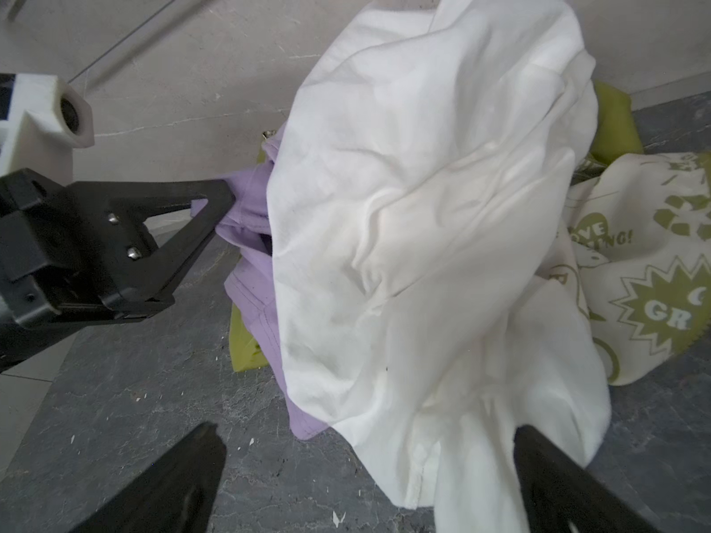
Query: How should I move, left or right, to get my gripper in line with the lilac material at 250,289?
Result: left
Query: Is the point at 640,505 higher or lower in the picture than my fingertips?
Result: lower
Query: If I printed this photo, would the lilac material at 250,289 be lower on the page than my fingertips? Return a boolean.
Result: false
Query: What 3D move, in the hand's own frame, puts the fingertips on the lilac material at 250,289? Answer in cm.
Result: left: 11.2cm, down: 6.2cm, forward: 19.0cm
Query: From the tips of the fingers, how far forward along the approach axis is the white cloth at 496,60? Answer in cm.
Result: 12.8cm
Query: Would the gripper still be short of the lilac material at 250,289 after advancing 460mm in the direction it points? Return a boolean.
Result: false
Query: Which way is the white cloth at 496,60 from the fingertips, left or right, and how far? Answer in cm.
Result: right: 7.2cm
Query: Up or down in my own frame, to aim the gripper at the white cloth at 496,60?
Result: up
